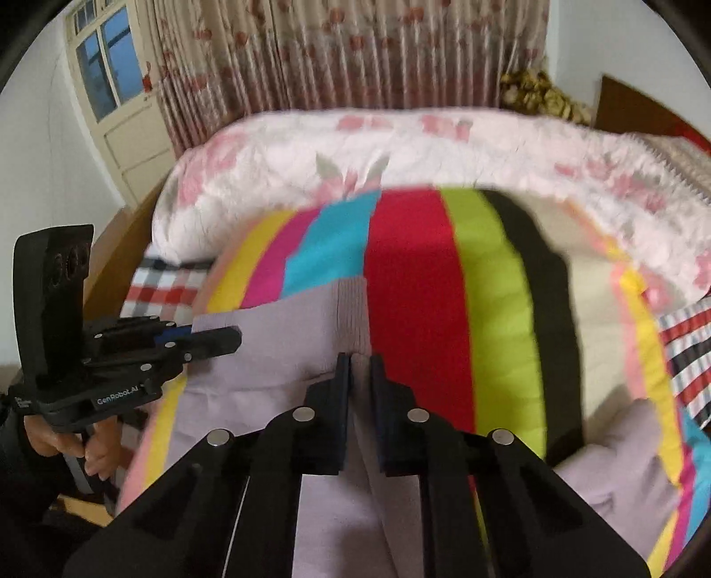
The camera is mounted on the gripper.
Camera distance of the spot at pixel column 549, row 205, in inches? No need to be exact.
9 inches.
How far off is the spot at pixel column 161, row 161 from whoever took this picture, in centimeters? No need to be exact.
137 centimeters.
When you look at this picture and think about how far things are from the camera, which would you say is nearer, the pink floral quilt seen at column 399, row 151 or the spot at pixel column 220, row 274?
The spot at pixel column 220, row 274.
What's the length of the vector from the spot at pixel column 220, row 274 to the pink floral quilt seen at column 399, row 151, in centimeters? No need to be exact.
35 centimeters.
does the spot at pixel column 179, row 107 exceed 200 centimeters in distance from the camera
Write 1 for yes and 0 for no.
0
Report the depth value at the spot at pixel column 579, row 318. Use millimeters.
143 millimeters.
